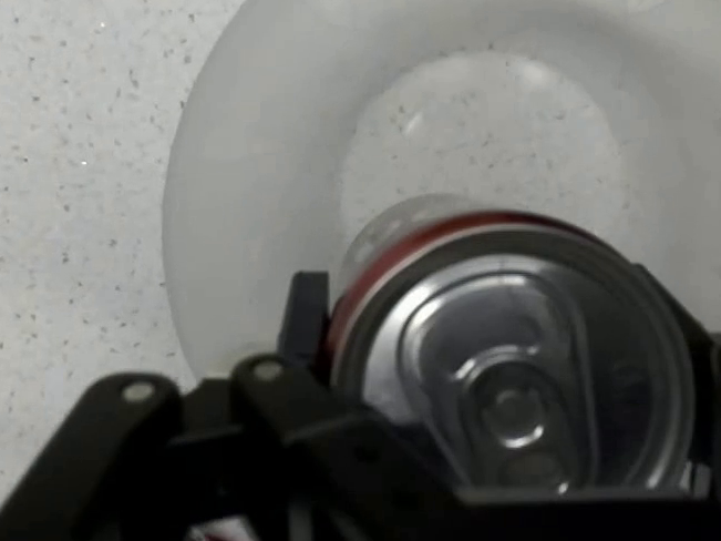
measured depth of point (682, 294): 31.0 centimetres.
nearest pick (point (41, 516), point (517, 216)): Point (41, 516).
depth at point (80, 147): 30.3 centimetres.
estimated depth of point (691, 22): 27.7 centimetres.
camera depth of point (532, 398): 13.8 centimetres.
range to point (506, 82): 29.6 centimetres.
